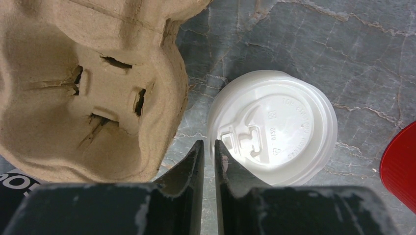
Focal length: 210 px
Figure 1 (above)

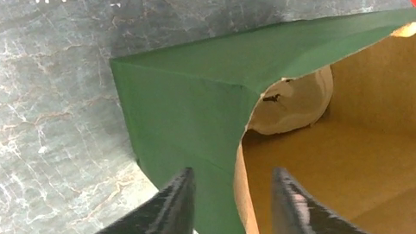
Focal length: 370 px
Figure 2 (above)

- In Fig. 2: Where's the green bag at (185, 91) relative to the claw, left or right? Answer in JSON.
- {"estimate": "left"}
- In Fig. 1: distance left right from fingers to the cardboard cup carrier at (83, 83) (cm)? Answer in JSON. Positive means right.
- {"right_cm": -8.9}
